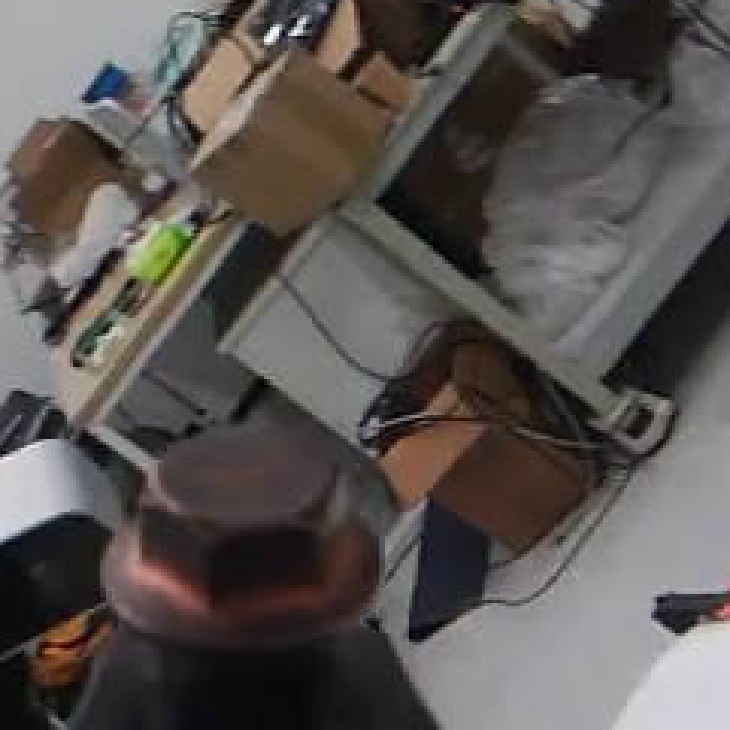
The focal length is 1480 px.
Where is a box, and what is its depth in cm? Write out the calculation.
Position in the image: (298, 137)
Endpoints: (235, 104), (349, 189)
Span in the image = √((349 - 235)² + (189 - 104)²) = 142 px
Actual span ≈ 23.7 cm
Distance from the camera = focal length × actual span / span in the image = 1480 × 23.7 / 142 = 247.0 cm
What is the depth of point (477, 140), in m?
2.99
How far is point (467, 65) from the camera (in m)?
2.43
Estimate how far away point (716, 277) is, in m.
2.75
